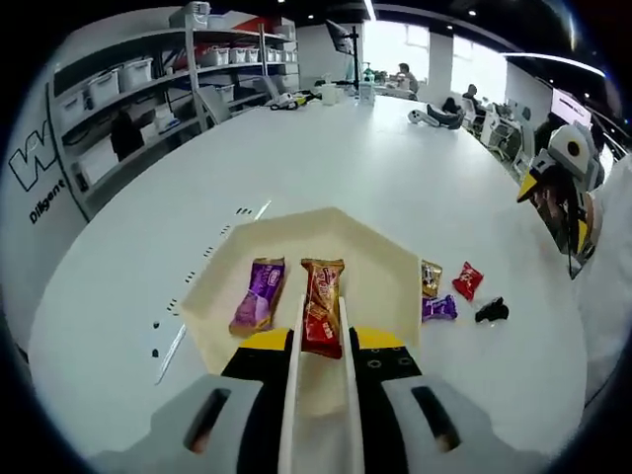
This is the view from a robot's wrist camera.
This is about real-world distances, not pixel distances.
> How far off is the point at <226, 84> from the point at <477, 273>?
About 138 inches.
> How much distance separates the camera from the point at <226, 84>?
About 90 inches.
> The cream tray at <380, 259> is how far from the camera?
About 8 inches.
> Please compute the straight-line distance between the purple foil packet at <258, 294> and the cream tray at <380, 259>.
About 5 inches.
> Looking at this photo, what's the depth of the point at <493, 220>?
About 10 inches.
